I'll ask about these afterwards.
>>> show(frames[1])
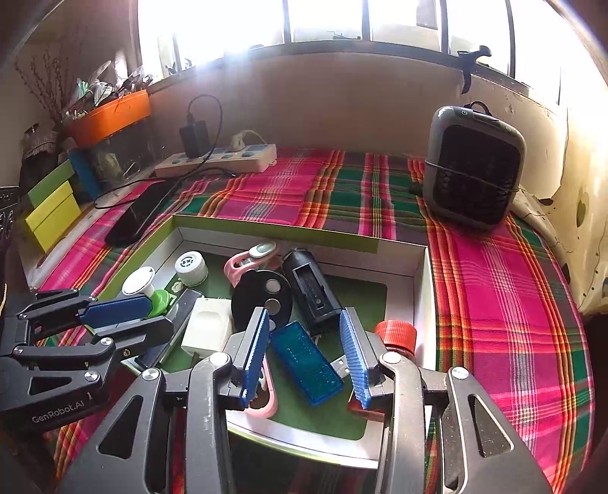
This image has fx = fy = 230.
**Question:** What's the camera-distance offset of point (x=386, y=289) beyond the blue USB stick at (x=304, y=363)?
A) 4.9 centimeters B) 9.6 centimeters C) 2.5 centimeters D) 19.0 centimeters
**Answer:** A

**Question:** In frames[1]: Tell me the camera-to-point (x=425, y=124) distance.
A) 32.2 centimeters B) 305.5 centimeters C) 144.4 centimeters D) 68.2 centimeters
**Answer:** A

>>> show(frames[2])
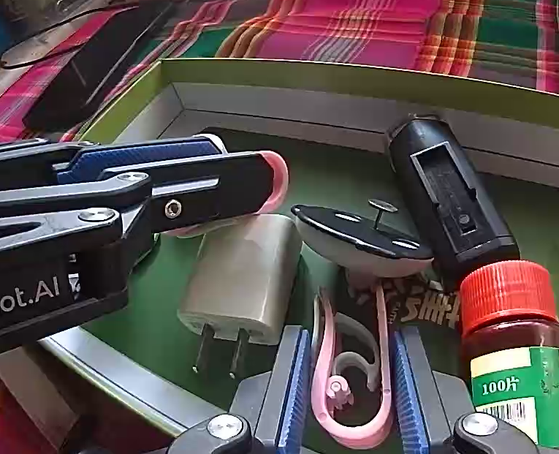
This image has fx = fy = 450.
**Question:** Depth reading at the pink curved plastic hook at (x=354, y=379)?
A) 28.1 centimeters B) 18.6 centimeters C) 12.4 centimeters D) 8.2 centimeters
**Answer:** C

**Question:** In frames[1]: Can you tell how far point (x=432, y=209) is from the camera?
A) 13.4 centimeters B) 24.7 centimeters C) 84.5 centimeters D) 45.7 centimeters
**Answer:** B

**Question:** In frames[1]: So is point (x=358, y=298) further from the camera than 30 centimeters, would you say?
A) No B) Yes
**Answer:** A

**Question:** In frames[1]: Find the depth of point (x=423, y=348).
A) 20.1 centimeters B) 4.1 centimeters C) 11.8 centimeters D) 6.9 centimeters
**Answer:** C

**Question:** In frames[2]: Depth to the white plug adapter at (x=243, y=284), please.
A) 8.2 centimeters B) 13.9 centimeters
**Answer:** B

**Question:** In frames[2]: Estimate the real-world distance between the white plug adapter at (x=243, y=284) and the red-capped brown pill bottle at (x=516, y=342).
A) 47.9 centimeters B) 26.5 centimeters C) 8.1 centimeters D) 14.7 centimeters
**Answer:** C

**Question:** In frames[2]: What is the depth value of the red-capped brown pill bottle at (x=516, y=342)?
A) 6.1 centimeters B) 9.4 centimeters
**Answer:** B

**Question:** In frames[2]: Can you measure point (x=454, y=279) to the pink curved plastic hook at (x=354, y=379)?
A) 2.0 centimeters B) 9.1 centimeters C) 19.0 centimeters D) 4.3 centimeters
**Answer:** D

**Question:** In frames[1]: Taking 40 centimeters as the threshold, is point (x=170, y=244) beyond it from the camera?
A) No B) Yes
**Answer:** A

